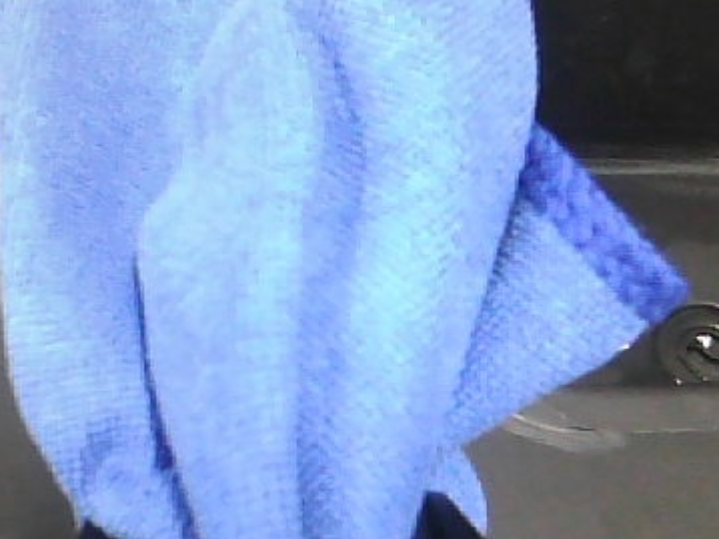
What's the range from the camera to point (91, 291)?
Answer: ~0.111 metres.
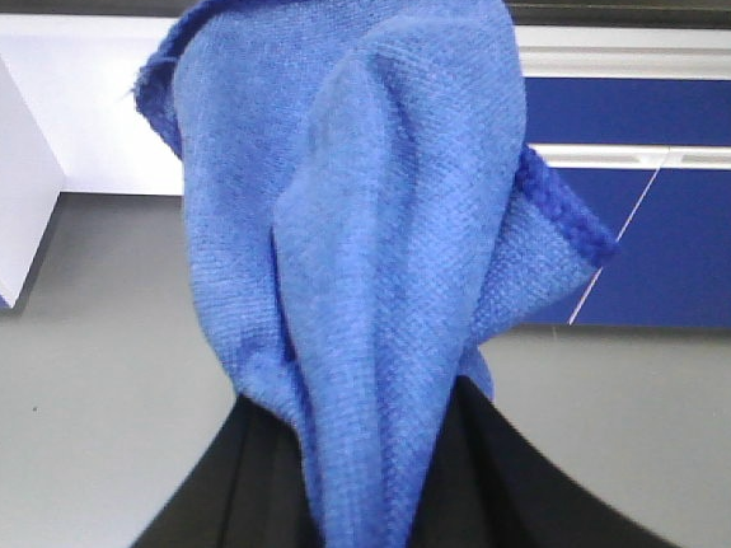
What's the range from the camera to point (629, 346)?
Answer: ~1.259 metres.
